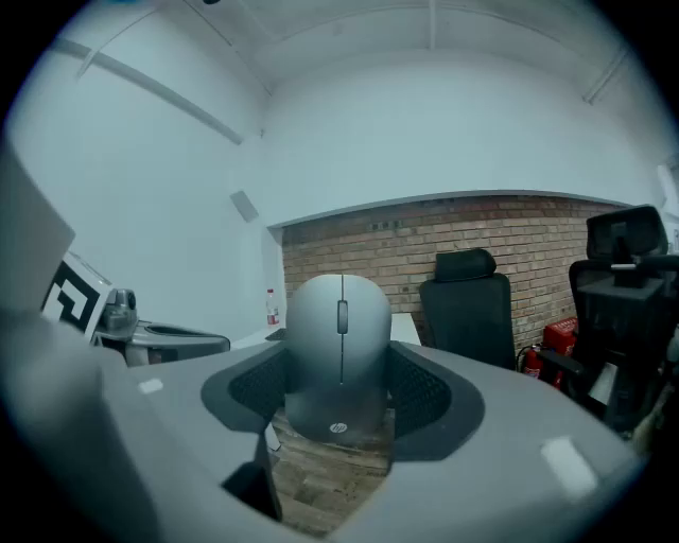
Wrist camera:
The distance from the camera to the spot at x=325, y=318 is 0.084m.
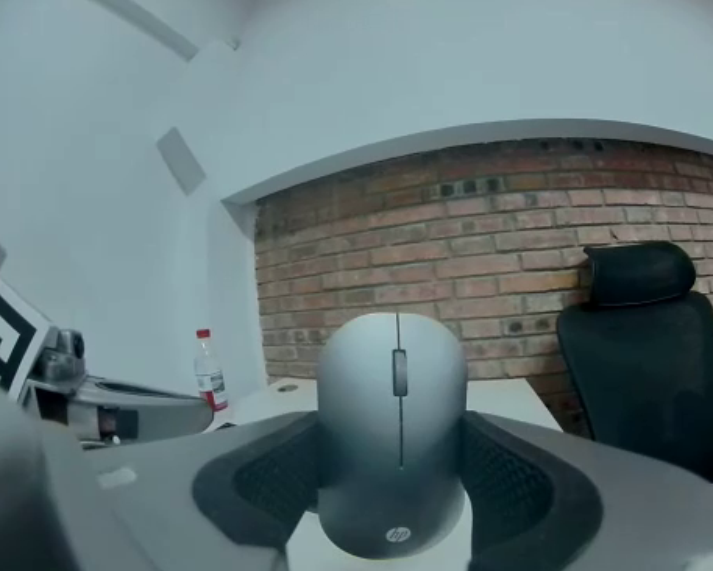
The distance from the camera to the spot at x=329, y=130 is 0.626m.
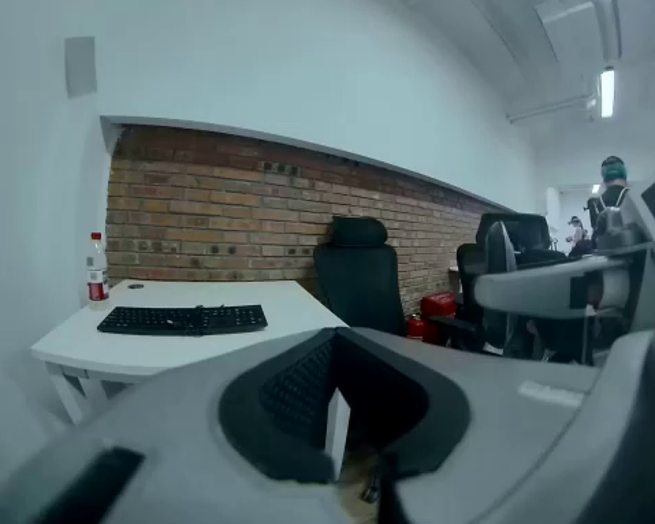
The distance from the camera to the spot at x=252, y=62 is 0.624m.
